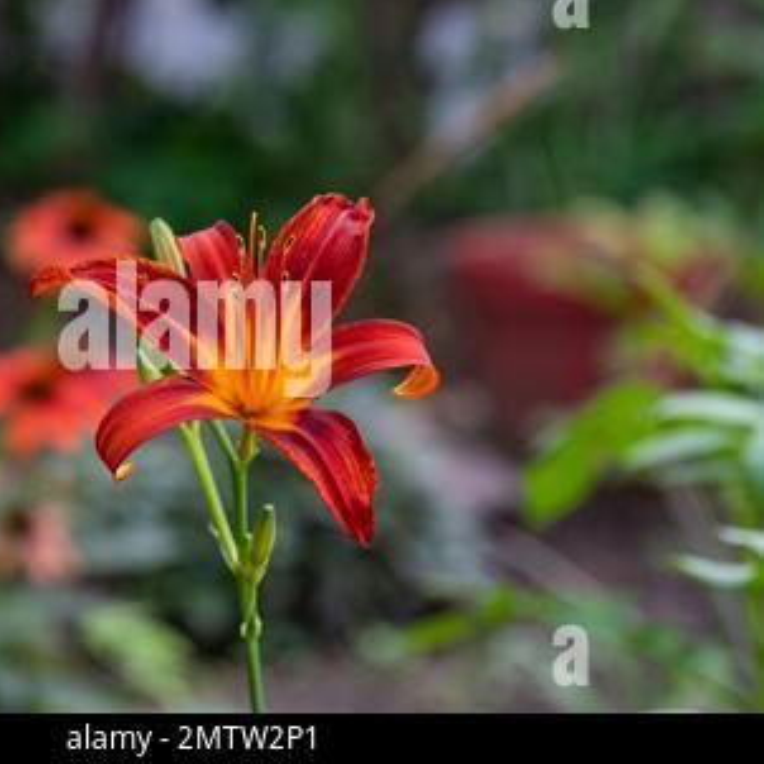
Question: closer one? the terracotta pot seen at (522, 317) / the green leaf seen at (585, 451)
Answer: green leaf

